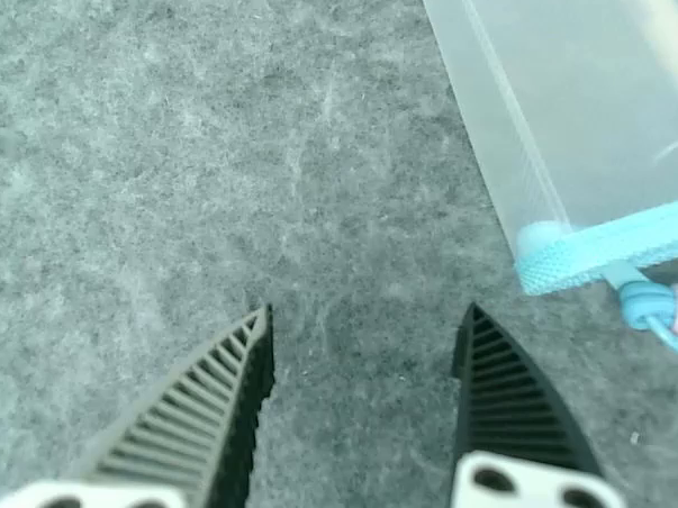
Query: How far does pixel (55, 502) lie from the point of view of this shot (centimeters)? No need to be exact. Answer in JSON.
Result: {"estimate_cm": 7}
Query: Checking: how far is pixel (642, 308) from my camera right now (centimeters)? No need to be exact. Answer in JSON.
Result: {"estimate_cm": 14}
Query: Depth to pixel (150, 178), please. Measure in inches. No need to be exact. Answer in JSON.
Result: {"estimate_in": 7}
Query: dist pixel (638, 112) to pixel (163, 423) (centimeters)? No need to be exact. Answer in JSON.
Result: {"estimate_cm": 17}
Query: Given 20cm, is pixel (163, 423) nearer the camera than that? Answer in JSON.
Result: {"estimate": true}
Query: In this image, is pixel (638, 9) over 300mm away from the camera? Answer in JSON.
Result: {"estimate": false}
